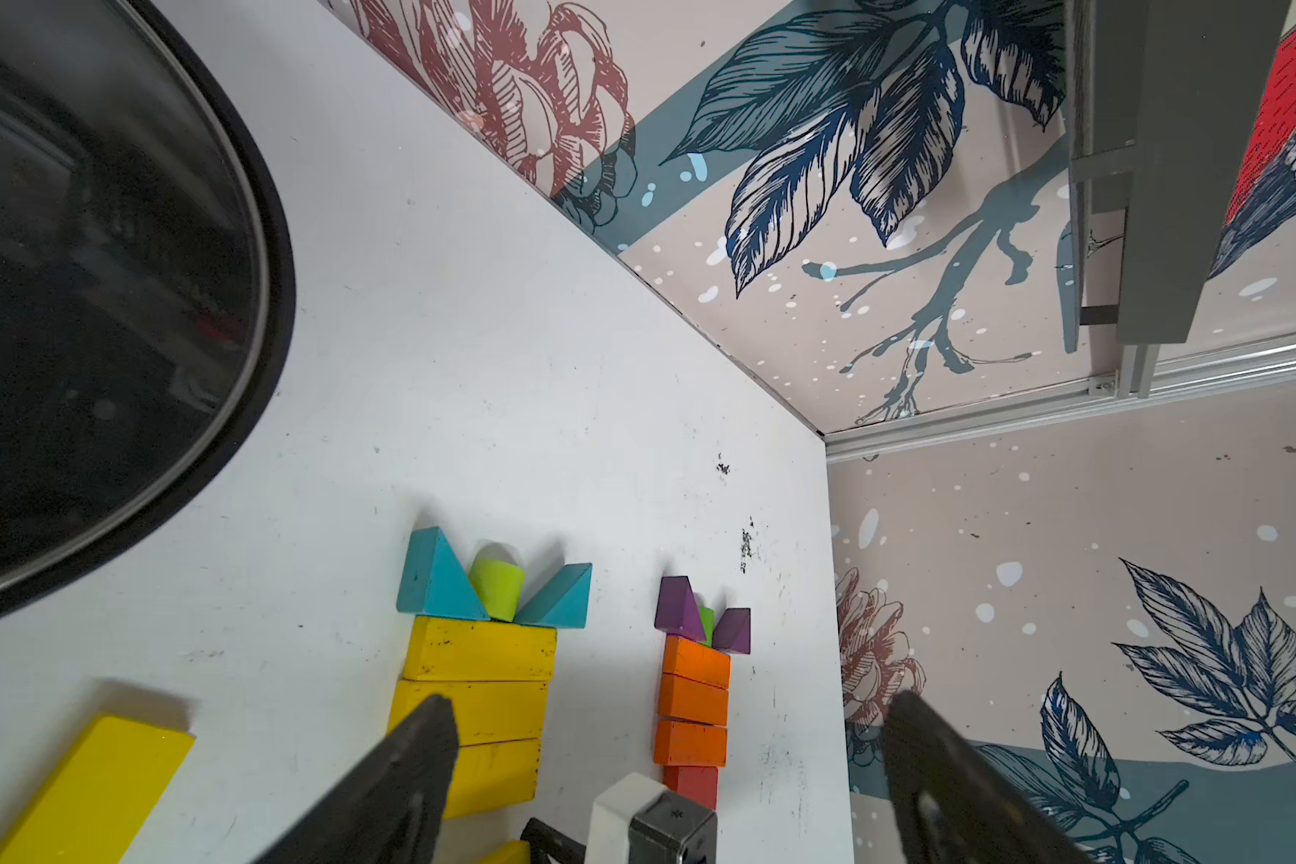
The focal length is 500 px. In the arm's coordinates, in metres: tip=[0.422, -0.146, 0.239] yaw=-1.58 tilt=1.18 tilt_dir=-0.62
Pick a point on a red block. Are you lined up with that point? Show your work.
Red block: pixel (693, 781)
Where the gripper would land if lowered vertically: (256, 678)
Gap right in the image ≈ 0.318 m
Gap up in the image ≈ -0.084 m
Image right, in the arm's axes = (cos(yaw), sin(yaw)) = (cos(-1.58), sin(-1.58)) = (-0.009, -1.000)
Image up, in the arm's axes = (-sin(yaw), cos(yaw)) = (1.000, -0.009)
Move = gap right × image right + gap up × image up = 0.318 × (-0.009, -1.000) + (-0.084) × (1.000, -0.009) = (-0.087, -0.317) m
Goal = tip + move = (0.422, -0.146) + (-0.087, -0.317) = (0.335, -0.463) m
Distance to move = √((-0.087)² + (-0.317)²) = 0.329 m
Lined up (within 0.02 m)? 0.329 ≥ 0.02, so no
